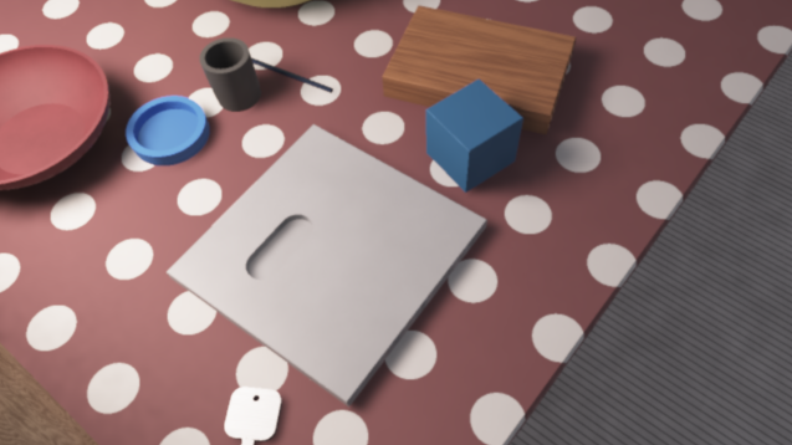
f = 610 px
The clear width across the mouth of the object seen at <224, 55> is 3 centimetres.
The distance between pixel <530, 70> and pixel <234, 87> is 20 centimetres.
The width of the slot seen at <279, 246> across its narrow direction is 2 centimetres.
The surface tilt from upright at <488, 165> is 0 deg.
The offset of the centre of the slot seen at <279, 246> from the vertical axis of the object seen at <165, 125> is 13 centimetres.
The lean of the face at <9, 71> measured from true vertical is 37 deg.
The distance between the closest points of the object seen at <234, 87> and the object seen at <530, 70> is 9 centimetres.
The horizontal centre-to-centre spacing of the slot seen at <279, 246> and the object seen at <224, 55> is 14 centimetres.
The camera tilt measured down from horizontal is 57 deg.
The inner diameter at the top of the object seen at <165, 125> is 4 centimetres.
